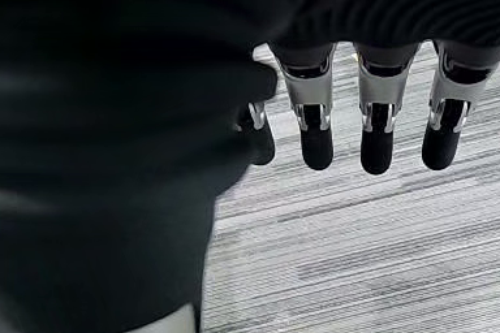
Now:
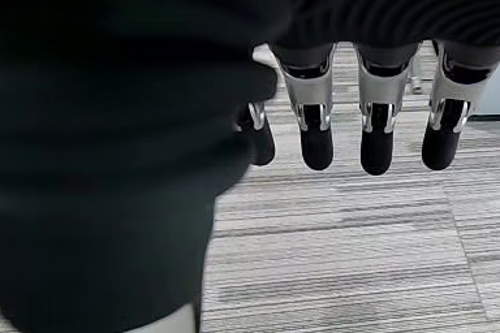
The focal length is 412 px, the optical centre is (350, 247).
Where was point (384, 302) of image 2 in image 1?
[459, 259]
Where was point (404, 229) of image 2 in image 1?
[467, 184]
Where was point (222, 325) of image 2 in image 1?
[306, 301]
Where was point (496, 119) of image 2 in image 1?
out of view
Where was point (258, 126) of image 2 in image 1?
on the gripper
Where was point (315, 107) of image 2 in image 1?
on the gripper
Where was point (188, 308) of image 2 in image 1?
on the gripper
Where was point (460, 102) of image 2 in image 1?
on the gripper
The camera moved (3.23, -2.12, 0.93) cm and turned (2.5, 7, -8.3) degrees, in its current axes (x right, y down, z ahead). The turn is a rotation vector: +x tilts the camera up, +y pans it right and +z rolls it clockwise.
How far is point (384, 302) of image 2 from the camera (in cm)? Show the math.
Match in image 1: (459, 259)
Lens distortion: small
Without the rotation = (459, 259) rotated by (-2.5, -7, 8.3) degrees = (403, 288)
Parallax in x = 403 - 384 = 19 px
Pixels from centre = 403 - 350 = 53 px
Depth = (focal length · move right - pixels from centre · move ahead) / parallax = (412 · 3.23 - 53 · 0.93) / 19 = (1330.76 - 49.29) / 19 = 1281.47 / 19 = 67.4 cm
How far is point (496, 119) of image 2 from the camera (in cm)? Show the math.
Match in image 1: out of view, so can't triangulate
Depth by eye ≈ 94.4 cm
